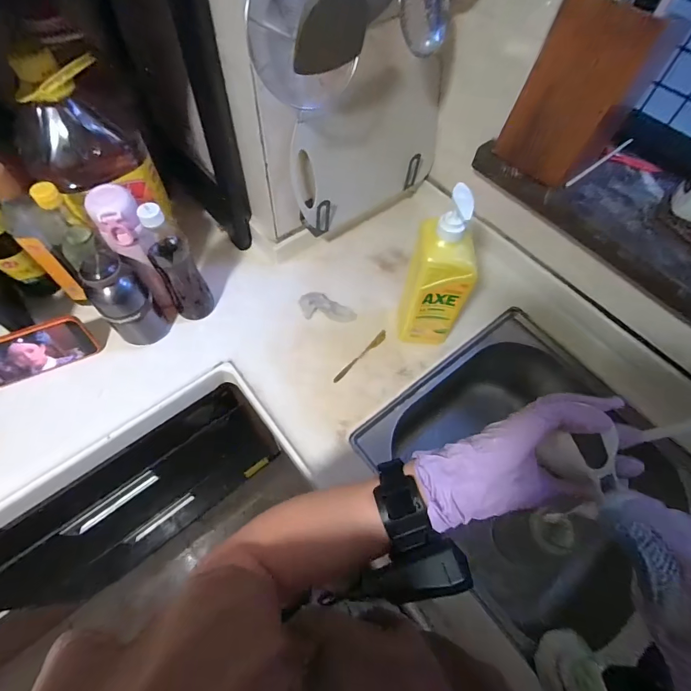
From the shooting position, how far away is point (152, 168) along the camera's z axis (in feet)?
2.032

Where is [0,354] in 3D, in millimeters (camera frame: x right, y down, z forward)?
(-518, 13, 579)

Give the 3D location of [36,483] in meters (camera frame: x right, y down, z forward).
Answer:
(-0.444, 0.199, 0.556)

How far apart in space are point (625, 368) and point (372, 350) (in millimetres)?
426

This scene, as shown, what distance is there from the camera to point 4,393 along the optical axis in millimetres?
614

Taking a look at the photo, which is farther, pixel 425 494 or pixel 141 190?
pixel 141 190

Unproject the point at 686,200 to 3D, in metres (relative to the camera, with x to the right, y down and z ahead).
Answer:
(0.472, -0.201, 0.534)

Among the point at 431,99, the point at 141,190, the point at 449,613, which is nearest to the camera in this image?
the point at 449,613

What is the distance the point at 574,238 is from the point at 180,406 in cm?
70.8

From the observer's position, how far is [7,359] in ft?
1.927

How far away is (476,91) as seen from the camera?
2.109ft

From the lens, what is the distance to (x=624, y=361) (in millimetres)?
651

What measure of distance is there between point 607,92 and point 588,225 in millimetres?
175

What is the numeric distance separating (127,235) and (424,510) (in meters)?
0.529

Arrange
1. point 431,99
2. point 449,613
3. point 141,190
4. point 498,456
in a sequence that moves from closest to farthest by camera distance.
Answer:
1. point 498,456
2. point 449,613
3. point 141,190
4. point 431,99

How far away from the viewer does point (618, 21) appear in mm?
465

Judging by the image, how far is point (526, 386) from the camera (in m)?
0.751

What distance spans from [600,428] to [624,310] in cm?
41.5

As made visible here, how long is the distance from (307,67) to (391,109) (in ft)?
0.913

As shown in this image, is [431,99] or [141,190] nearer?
[141,190]

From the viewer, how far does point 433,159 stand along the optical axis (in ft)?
2.530

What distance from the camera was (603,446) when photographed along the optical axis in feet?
1.009

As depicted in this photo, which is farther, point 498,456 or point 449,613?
point 449,613
